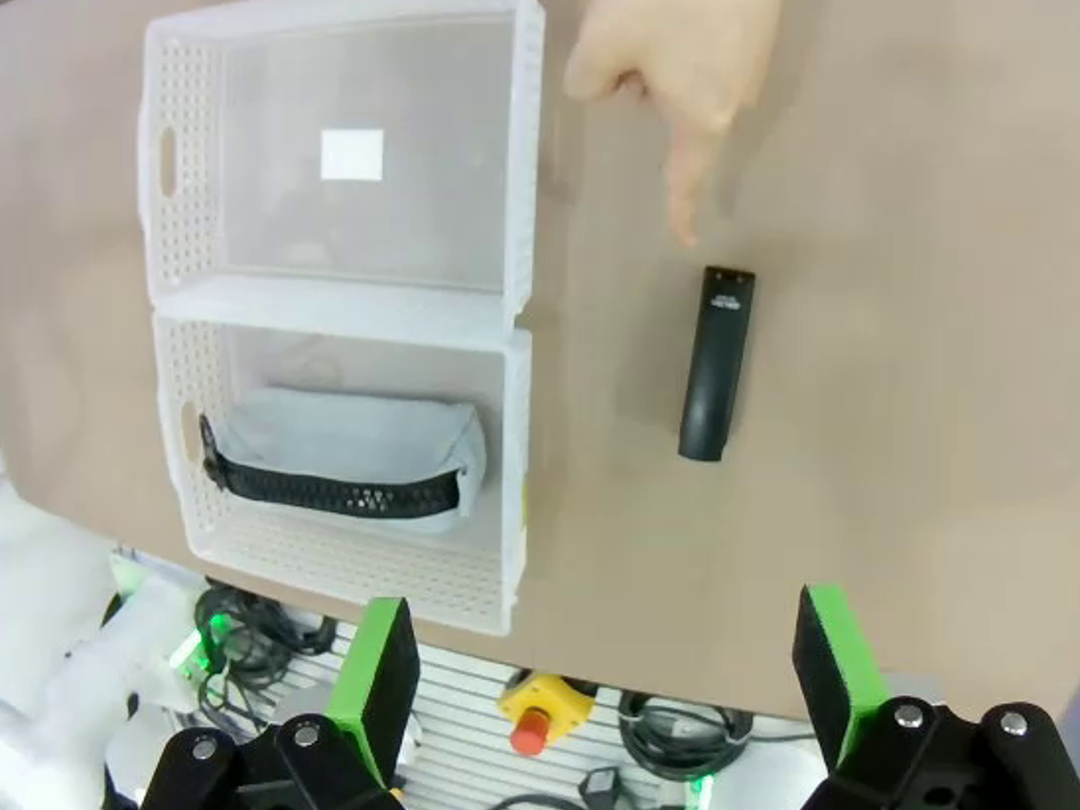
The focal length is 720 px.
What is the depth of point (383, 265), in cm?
48.5
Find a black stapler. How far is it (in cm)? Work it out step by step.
Position in the image: (714, 361)
Endpoints: (702, 459), (731, 268)
Apparent span = √((731 - 702)² + (459 - 268)²) = 193 px
True span ≈ 11.7 cm
Distance = focal length × true span / apparent span = 720 × 11.7 / 193 = 43.6 cm
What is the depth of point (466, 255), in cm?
47.0
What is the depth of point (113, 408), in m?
0.596
